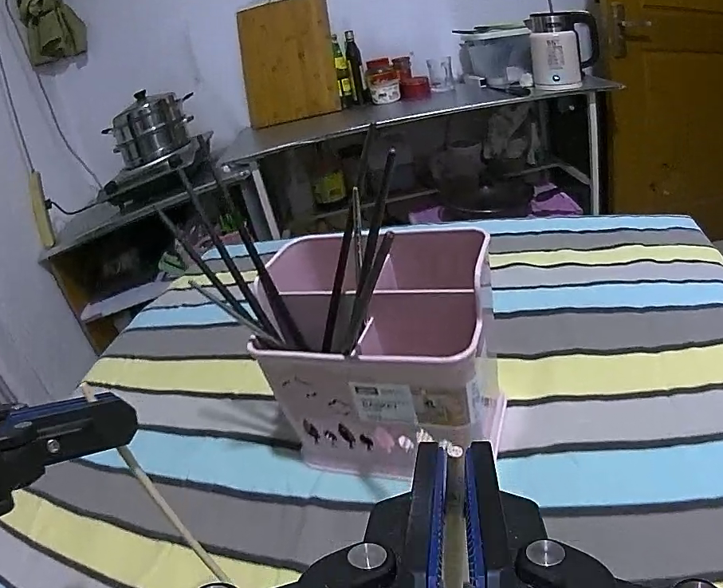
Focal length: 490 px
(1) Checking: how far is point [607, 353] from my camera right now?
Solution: 36.1 cm
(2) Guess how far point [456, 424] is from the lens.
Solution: 27.7 cm
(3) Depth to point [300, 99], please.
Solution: 158.0 cm
